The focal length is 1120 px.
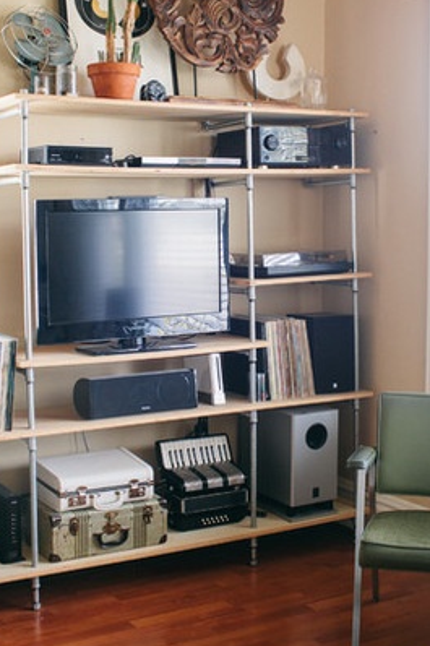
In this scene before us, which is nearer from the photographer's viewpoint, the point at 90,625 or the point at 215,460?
the point at 90,625

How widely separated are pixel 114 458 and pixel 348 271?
1170 mm

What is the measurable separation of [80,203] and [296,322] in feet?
3.26

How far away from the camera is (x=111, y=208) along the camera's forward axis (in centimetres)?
390

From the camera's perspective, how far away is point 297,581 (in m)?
4.02

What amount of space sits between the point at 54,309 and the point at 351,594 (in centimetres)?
143

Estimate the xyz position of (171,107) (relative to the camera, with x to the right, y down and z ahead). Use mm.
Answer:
(-154, -754, 3923)

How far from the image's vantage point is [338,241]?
15.3 ft

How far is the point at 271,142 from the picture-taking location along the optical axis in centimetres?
419

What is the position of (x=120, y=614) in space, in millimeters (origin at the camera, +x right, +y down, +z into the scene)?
(-313, 970, 3725)

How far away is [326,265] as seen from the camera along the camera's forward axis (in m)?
4.32

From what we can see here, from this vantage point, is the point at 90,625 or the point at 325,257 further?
the point at 325,257

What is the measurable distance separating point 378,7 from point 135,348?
1.66 m

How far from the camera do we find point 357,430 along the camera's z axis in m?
4.46

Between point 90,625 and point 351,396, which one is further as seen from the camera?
point 351,396

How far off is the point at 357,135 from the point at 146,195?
36.0 inches

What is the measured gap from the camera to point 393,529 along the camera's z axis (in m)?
3.35

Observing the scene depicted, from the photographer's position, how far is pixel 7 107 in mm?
3797

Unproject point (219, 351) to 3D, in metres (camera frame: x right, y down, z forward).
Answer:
(0.02, 0.10, 4.08)

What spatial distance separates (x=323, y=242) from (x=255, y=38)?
926mm

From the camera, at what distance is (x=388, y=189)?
4.37 m
